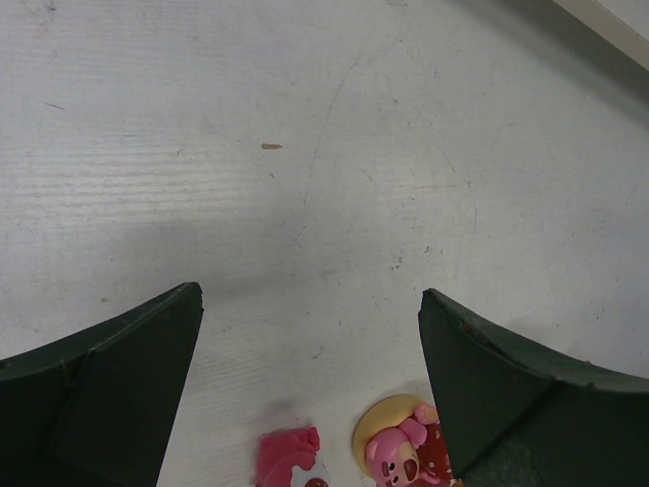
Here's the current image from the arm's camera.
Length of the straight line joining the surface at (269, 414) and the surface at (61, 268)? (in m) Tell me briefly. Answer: My estimate is 0.142 m.
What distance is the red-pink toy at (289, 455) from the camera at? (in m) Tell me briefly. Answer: About 0.216 m.
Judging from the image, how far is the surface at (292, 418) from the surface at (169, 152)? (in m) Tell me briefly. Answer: Straight line: 0.174 m.
